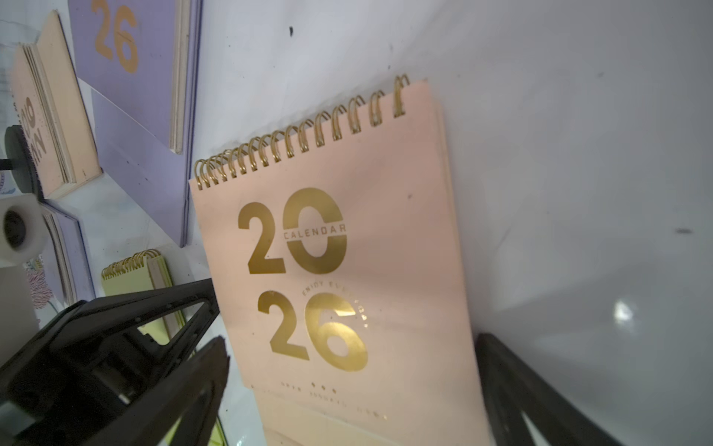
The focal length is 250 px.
Depth of the point at column 231, row 339 from the viewer?
[A] 164 millimetres
[B] 261 millimetres
A
Is the distance from the camera to the point at column 60, row 277 smaller than the distance from the camera to the point at column 184, row 61?
[A] Yes
[B] No
B
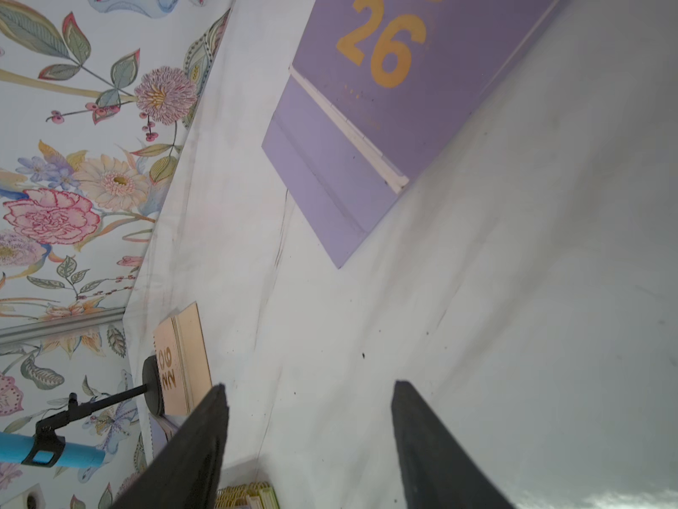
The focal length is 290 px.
Depth of the point at column 487, row 99 from the viewer?
[A] 673 millimetres
[B] 160 millimetres
[C] 328 millimetres
[D] 1379 millimetres
B
Is the distance from the camera to the point at column 243, row 405 smaller than the distance from the camera to the point at column 560, row 300?
[A] Yes
[B] No
B
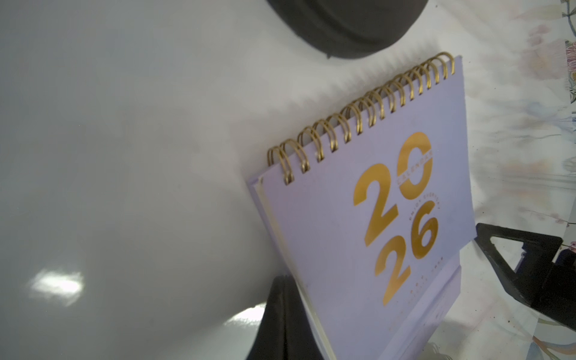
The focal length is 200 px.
Depth of the point at column 305, row 255 from the viewer?
[A] 165 millimetres
[B] 83 millimetres
B
Is the distance from the camera to the point at column 473, row 167 smaller than the distance from the camera to the point at column 166, row 98?
[A] No
[B] Yes
A
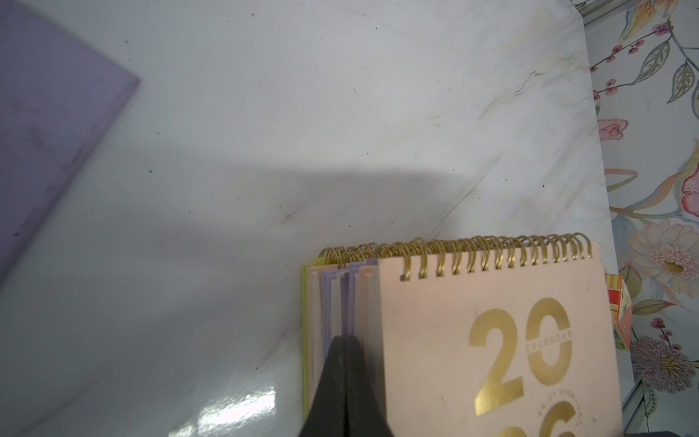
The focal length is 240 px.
Depth of the point at column 364, row 62 from the viewer?
[A] 124 millimetres
[B] 179 millimetres
[C] 86 millimetres
B
Is the distance from the camera to the point at column 338, row 48 smaller than the distance from the camera to the point at column 286, row 404?
[A] Yes
[B] No
B
